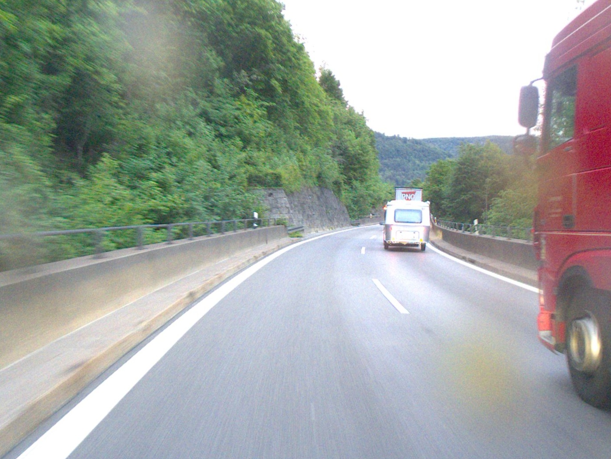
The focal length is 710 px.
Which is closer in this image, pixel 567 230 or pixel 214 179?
pixel 567 230

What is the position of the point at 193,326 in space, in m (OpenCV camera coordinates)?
(-1.55, 1.27, 9.79)

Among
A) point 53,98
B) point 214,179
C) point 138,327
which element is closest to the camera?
point 138,327

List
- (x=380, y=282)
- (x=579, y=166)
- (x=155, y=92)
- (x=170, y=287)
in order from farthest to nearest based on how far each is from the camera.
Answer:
1. (x=155, y=92)
2. (x=380, y=282)
3. (x=170, y=287)
4. (x=579, y=166)

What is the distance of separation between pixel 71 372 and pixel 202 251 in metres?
11.3

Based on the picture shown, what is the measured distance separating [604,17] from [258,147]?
4655 centimetres

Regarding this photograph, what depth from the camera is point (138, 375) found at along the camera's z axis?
22.1 feet

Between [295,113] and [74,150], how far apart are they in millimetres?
35133

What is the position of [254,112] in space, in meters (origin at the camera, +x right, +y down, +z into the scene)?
(-3.76, -8.15, 51.55)

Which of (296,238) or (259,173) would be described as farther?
(259,173)

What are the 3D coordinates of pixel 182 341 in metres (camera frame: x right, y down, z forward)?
(-1.49, 1.29, 8.60)

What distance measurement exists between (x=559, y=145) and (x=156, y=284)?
8099 mm

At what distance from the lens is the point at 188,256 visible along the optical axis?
51.5 ft

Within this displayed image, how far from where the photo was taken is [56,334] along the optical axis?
297 inches

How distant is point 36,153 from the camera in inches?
1144

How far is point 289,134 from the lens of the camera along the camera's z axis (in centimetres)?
6175

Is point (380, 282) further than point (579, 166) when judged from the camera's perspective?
Yes

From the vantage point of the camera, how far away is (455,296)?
566 inches

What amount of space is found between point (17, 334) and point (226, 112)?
41896mm

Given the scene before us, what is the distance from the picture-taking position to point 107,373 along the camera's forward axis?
21.9 ft

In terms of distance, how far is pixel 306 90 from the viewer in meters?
70.2

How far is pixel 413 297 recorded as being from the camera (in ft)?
46.0

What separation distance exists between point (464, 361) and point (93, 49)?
909 inches
